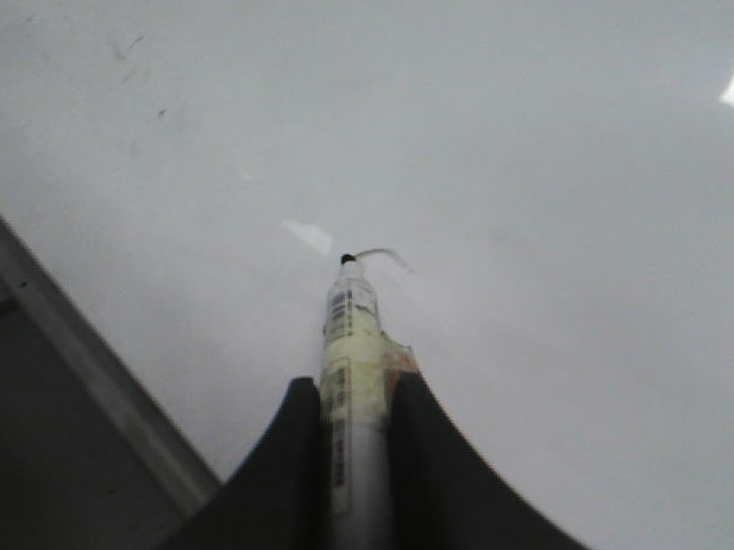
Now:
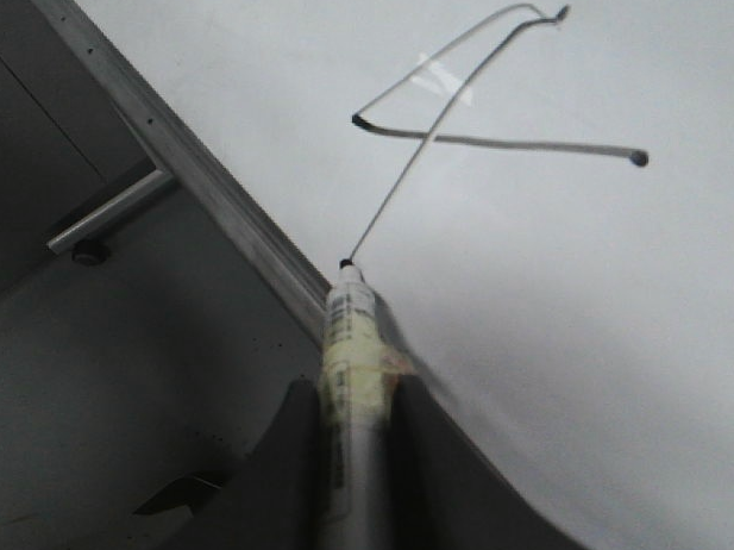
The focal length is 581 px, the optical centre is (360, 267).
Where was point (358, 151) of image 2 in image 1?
[242, 336]
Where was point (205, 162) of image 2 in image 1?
[81, 330]
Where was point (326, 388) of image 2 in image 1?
on the gripper
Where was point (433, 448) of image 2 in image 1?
on the gripper
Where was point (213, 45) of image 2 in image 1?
[104, 223]
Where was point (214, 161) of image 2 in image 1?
[92, 330]
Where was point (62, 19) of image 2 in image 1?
out of view
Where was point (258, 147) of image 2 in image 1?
[141, 321]
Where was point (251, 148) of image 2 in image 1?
[134, 321]
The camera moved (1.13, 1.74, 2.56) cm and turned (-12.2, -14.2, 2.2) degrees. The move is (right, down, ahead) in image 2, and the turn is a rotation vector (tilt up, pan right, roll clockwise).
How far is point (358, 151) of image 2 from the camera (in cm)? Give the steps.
In image 1: (242, 336)
Lens distortion: small
With the camera's turn undone = (242, 336) rotated by (12.2, 14.2, -2.2) degrees = (389, 213)
Shift in y = 213 − 151 = 62 px
Pixels from centre = 213 − 267 = -54 px
Depth = (focal length × move down − pixels from centre × move ahead) / shift = (581 × 1.74 − (-54) × 2.56) / 62 = (1010.94 − (-138.24)) / 62 = 1149.18 / 62 = 18.5 cm
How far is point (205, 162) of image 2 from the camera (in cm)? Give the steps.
In image 1: (81, 330)
Lens distortion: small
With the camera's turn undone = (81, 330) rotated by (12.2, 14.2, -2.2) degrees = (243, 212)
Shift in y = 212 − 162 = 50 px
Pixels from centre = 212 − 267 = -55 px
Depth = (focal length × move down − pixels from centre × move ahead) / shift = (581 × 1.74 − (-55) × 2.56) / 50 = (1010.94 − (-140.8)) / 50 = 1151.74 / 50 = 23.0 cm
